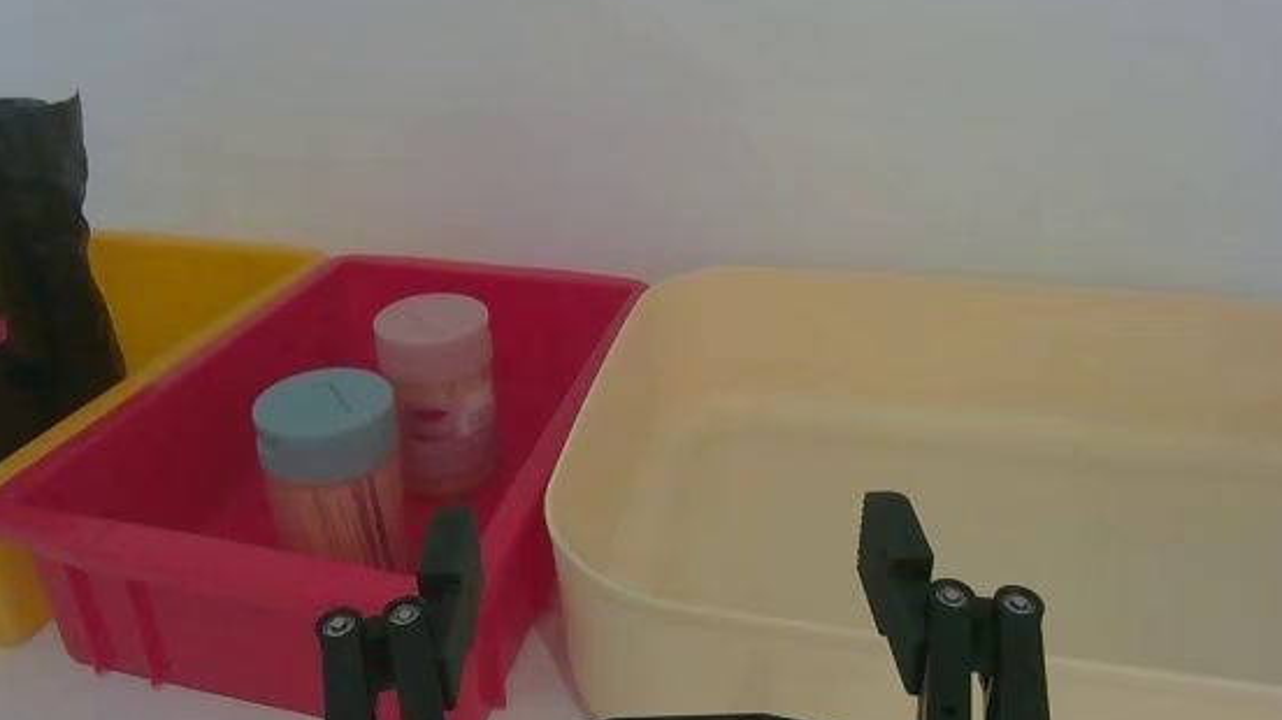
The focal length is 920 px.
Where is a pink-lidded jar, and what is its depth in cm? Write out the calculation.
Position in the image: (433, 337)
Endpoints: (428, 296), (450, 492)
Apparent size = √((450 − 428)² + (492 − 296)²) = 197 px
Actual size ≈ 8.2 cm
Depth = focal length × actual size / apparent size = 920 × 8.2 / 197 = 38.3 cm
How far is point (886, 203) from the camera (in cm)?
44.3
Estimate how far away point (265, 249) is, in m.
0.484
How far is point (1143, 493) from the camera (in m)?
0.377
